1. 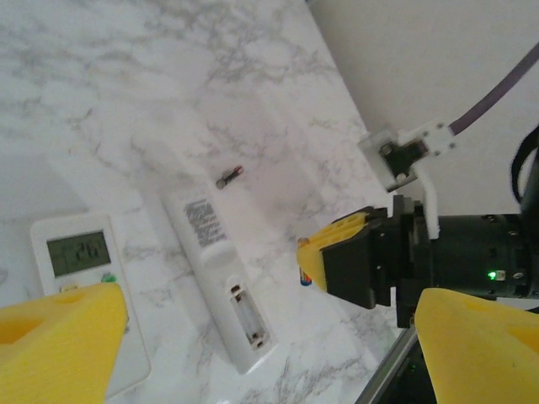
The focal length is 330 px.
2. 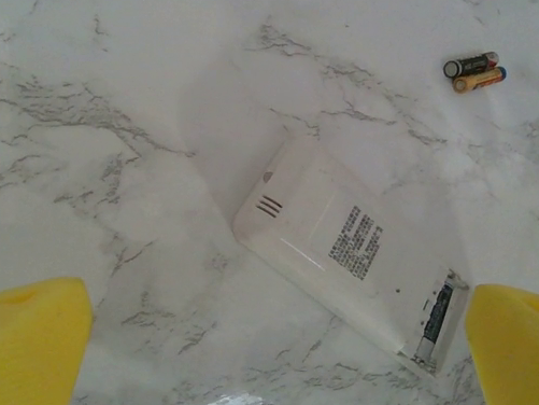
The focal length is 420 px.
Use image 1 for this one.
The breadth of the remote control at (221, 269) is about 4.6cm.
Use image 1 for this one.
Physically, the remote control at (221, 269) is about 17.5cm in length.
